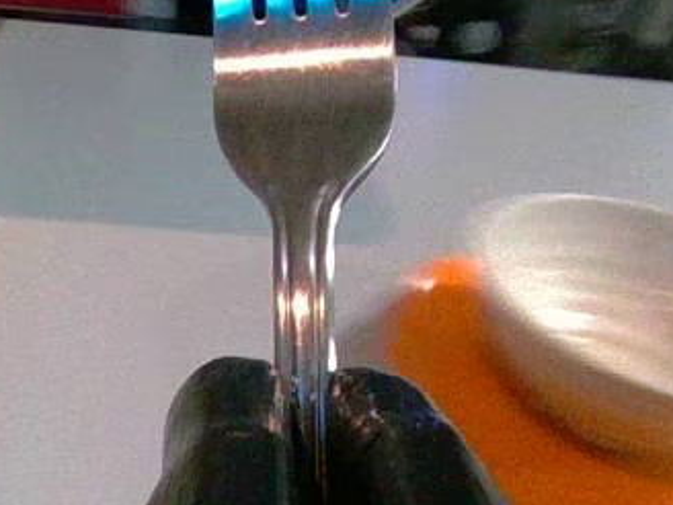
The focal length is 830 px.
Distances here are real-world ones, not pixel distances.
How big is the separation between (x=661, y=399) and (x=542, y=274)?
0.099 meters

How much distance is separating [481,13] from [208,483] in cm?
99.7

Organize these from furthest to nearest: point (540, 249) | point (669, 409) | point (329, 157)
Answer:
point (540, 249) > point (669, 409) > point (329, 157)

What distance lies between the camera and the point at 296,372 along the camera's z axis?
0.316 ft

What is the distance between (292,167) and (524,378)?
21.7 centimetres

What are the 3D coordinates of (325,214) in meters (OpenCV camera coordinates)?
(-0.002, -0.005, 0.108)

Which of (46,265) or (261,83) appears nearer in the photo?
(261,83)

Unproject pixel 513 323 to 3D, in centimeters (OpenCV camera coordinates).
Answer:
(6.0, 2.5, 29.2)

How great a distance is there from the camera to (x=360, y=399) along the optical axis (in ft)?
0.277

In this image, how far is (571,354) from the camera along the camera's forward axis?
0.276 m

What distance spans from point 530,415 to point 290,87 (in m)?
0.239

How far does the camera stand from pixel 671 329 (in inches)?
14.13

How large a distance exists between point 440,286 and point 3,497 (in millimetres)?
211

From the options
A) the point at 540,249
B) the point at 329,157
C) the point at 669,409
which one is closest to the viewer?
the point at 329,157

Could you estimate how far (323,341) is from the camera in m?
0.100

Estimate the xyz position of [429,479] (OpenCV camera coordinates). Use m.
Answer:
(0.008, 0.019, 0.069)

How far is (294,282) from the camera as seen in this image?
10.4cm

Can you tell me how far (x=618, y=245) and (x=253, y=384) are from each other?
31.4 cm

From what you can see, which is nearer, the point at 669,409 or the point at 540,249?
the point at 669,409

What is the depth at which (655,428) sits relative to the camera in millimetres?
280

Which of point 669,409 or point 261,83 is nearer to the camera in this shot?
point 261,83

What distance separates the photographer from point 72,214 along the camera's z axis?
0.422 metres

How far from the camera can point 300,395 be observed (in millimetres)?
94
